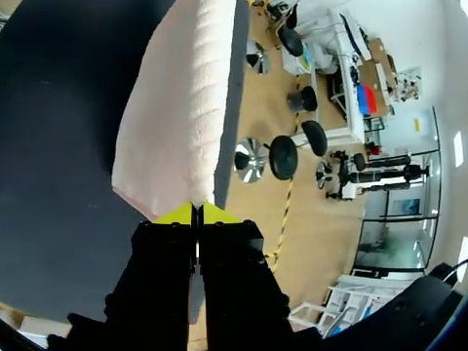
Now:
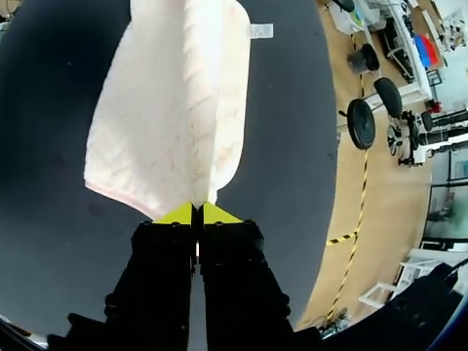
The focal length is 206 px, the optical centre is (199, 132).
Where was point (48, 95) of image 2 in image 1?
[29, 107]
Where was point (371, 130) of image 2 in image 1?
[293, 164]
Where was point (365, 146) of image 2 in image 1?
[284, 178]
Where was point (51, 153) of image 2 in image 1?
[27, 150]
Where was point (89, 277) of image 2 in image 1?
[42, 242]
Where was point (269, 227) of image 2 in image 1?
hidden
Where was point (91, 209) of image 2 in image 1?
[50, 192]
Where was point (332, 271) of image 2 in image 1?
hidden
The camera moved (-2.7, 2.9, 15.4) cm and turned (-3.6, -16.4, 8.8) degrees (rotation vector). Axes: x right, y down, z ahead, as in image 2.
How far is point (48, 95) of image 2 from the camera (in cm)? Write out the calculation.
In image 1: (29, 107)
Lens distortion: too large to triangulate
Depth by eye ≈ 24.2 cm
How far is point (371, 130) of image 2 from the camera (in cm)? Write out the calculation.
In image 1: (293, 164)
Lens distortion: too large to triangulate
Depth by eye ≈ 89.0 cm
